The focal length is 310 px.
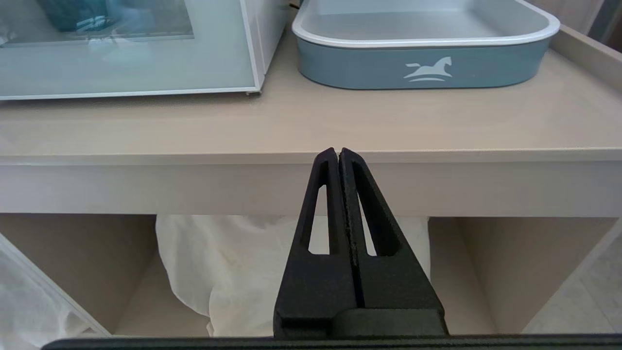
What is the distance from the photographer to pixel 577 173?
31.0 centimetres

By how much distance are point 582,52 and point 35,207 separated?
0.730 m

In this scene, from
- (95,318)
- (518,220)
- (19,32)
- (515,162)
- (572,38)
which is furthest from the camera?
(95,318)

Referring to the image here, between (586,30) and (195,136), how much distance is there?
1.080m

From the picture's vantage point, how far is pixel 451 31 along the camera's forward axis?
1.722ft

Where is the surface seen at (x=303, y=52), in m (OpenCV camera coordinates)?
(-0.011, -0.161, 0.412)

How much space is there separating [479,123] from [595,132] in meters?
0.104

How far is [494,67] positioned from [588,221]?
239mm

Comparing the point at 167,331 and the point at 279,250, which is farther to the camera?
the point at 167,331

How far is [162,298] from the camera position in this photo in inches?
28.66

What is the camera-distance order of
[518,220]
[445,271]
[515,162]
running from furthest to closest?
[445,271]
[518,220]
[515,162]

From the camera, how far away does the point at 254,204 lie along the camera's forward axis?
1.202ft

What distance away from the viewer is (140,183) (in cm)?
34.9

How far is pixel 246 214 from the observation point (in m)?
0.380

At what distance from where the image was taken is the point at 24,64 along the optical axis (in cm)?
37.1

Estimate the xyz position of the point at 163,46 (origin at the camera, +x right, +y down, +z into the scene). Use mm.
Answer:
(-167, -144, 350)

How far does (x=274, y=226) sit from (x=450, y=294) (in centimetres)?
43.8

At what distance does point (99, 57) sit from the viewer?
1.186 ft

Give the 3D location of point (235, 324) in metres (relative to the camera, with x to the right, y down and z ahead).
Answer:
(-0.157, 0.307, 0.641)

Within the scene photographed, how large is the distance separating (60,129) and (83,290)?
1.274 feet

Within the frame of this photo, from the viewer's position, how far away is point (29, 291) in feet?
2.227

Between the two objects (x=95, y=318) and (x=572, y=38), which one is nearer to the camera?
(x=572, y=38)

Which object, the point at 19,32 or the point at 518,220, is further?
the point at 518,220
